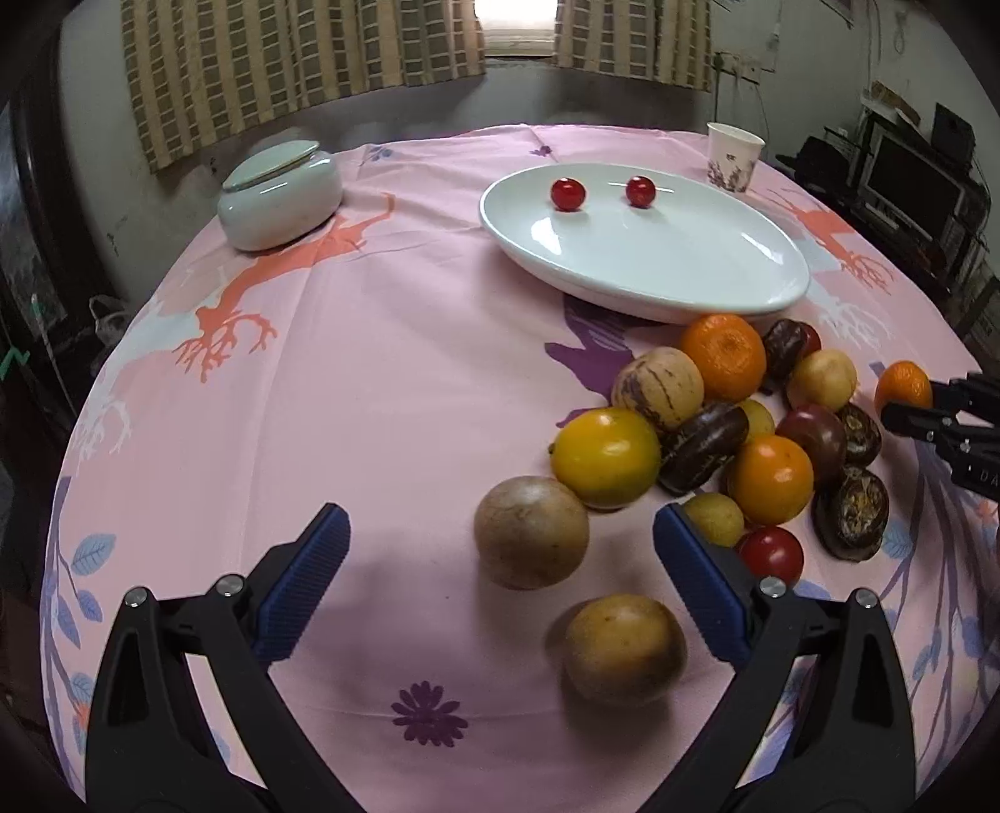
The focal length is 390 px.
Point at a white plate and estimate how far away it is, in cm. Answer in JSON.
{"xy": [689, 255], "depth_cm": 25.9}
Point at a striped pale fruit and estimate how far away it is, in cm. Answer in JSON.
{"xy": [661, 385], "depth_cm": 14.2}
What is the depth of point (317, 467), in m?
0.16
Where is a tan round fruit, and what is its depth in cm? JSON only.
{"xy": [532, 526], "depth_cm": 11.7}
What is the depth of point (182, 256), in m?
0.32
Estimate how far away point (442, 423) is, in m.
0.18
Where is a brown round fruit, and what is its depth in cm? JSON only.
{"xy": [814, 427], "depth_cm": 12.8}
